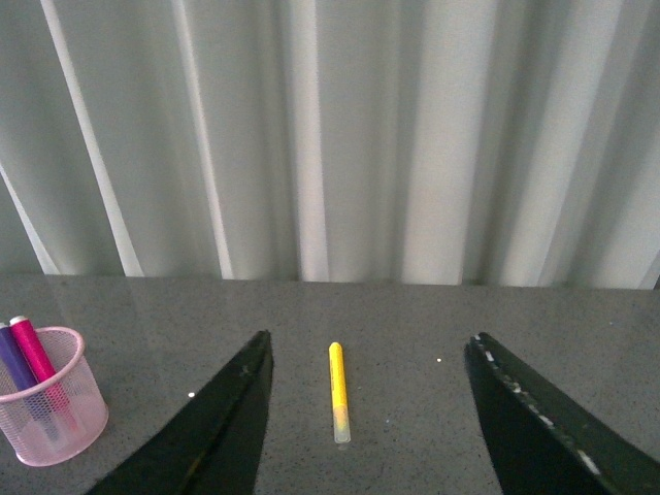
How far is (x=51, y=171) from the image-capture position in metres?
0.600

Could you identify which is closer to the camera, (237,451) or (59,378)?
(237,451)

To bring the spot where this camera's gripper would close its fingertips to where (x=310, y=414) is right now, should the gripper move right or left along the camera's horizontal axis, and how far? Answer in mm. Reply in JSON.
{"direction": "left", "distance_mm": 28}

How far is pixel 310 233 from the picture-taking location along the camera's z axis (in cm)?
61.9

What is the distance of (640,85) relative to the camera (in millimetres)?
517

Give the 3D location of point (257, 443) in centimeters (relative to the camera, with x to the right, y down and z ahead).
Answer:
(-1.6, 4.2, 9.0)

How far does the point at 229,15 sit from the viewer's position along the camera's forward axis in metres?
0.488

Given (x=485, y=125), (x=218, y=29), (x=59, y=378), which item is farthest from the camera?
(x=485, y=125)

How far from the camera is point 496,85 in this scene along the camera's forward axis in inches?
20.26

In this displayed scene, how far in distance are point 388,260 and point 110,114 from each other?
1.488 ft

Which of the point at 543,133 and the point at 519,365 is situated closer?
the point at 519,365

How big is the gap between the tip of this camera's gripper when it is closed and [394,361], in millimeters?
415

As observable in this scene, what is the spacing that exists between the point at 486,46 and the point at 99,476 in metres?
0.598

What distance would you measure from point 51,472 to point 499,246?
622 mm

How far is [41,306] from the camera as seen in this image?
1.987ft

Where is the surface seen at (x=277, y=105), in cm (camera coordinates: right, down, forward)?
(-7.2, -20.0, 56.0)

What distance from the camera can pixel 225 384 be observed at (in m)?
0.078

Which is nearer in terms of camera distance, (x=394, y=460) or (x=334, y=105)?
(x=394, y=460)

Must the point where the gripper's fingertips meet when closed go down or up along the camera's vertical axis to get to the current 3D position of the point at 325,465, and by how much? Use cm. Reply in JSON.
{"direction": "down", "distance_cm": 17.5}

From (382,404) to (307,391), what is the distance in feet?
0.272

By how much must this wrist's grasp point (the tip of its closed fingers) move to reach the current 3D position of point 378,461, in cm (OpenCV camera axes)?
(3.7, 17.3, 28.1)

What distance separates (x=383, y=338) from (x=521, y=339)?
0.178 metres

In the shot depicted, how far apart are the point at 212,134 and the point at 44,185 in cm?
27.9

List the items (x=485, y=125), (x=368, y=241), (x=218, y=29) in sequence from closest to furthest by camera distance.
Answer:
1. (x=218, y=29)
2. (x=485, y=125)
3. (x=368, y=241)

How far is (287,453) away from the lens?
390mm

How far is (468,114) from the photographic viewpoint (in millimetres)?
511

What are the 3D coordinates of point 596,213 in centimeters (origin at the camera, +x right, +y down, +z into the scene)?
(40.1, -5.8, 61.3)
